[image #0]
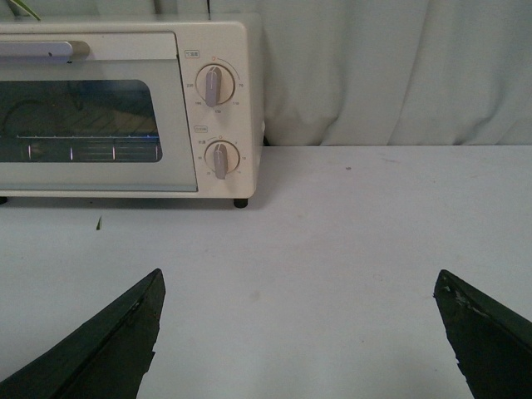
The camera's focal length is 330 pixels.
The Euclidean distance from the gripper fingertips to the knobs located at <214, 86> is 24.7 centimetres.
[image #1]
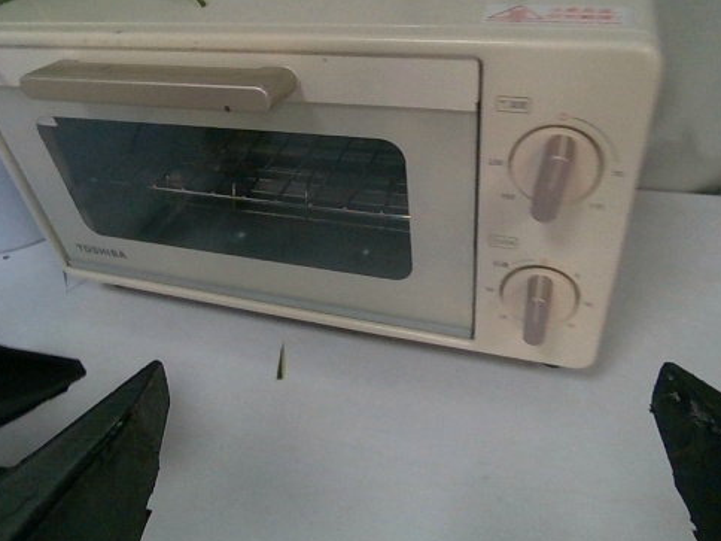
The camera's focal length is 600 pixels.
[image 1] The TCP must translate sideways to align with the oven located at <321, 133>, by 2.2 centimetres left.
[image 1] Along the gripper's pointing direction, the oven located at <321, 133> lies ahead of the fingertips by 19.6 centimetres.
